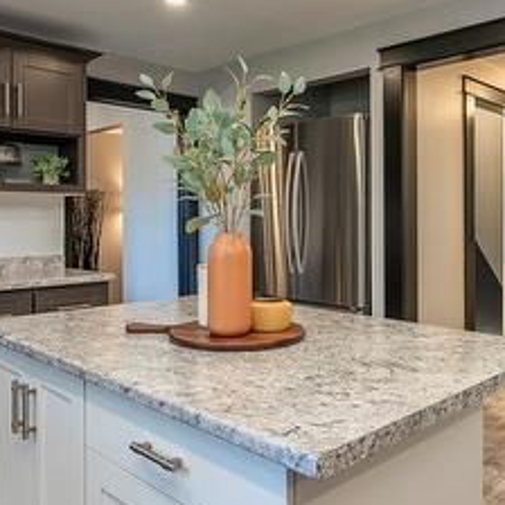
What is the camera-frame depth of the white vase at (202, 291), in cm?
167.3
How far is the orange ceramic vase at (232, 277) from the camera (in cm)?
155.6
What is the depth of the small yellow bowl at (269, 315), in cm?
164.6
